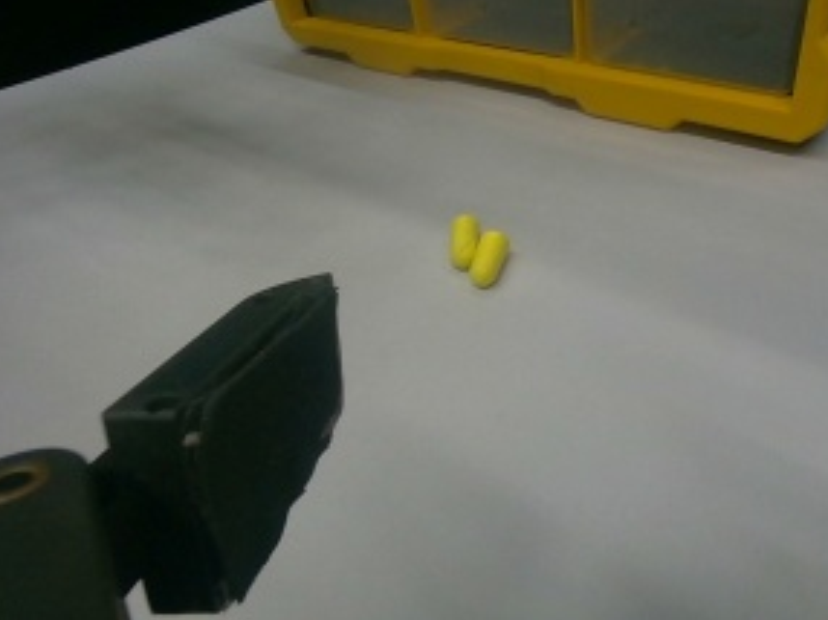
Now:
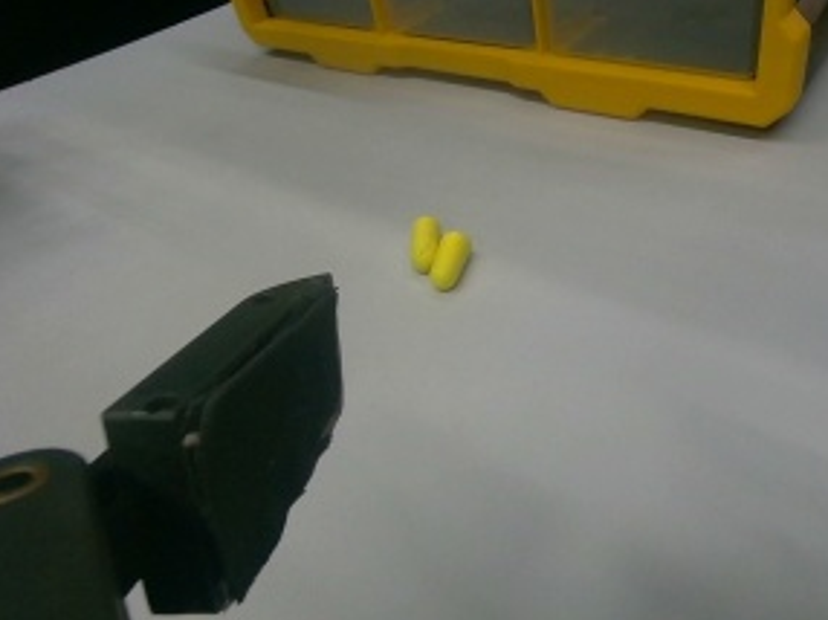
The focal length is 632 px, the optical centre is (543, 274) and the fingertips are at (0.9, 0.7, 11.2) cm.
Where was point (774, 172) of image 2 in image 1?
[807, 187]
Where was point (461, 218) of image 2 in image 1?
[498, 219]
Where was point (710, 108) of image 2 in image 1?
[745, 123]
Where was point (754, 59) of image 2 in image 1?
[791, 76]
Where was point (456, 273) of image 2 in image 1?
[495, 271]
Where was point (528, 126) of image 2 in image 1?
[563, 132]
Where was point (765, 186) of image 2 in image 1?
[798, 201]
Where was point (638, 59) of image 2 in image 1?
[675, 71]
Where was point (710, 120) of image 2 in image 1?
[743, 134]
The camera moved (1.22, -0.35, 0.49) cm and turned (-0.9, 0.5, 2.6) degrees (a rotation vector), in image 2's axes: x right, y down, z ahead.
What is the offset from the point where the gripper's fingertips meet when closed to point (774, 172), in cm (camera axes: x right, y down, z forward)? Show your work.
Same point in image 1: (807, 187)
Lens distortion: small
Corrected for the turn = (807, 187) rotated by (0.9, -0.5, -2.6) degrees = (797, 165)
Parallax in x = 797 - 774 = 23 px
Pixels from centre = 797 - 543 = 254 px
Depth = (focal length * move right - pixels from centre * move ahead) / parallax = (632 * 1.22 - 254 * 0.49) / 23 = (771.04 - 124.46) / 23 = 646.58 / 23 = 28.1 cm
Right of the camera = (x - centre x) * depth / focal length = (774 - 543) * 28.1 / 632 = 10.3 cm
Down from the camera = (y - centre y) * depth / focal length = (172 - 274) * 28.1 / 632 = -4.5 cm
From the fingertips = (right, down, depth) - fingertips = (10.3, -4.5, 28.1) - (0.9, 0.7, 11.2) = (9.4, -5.2, 16.9) cm
Would closing now pinch that exact spot? no
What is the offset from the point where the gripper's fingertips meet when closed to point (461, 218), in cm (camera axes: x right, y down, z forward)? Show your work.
Same point in image 1: (498, 219)
Lens distortion: small
Corrected for the turn = (498, 219) rotated by (0.9, -0.5, -2.6) degrees = (490, 211)
Parallax in x = 490 - 461 = 29 px
Pixels from centre = 490 - 543 = -53 px
Depth = (focal length * move right - pixels from centre * move ahead) / parallax = (632 * 1.22 - (-53) * 0.49) / 29 = (771.04 - (-25.97)) / 29 = 797.01 / 29 = 27.5 cm
Right of the camera = (x - centre x) * depth / focal length = (461 - 543) * 27.5 / 632 = -3.6 cm
Down from the camera = (y - centre y) * depth / focal length = (218 - 274) * 27.5 / 632 = -2.4 cm
From the fingertips = (right, down, depth) - fingertips = (-3.6, -2.4, 27.5) - (0.9, 0.7, 11.2) = (-4.5, -3.1, 16.3) cm
Would closing now pinch that exact spot? no
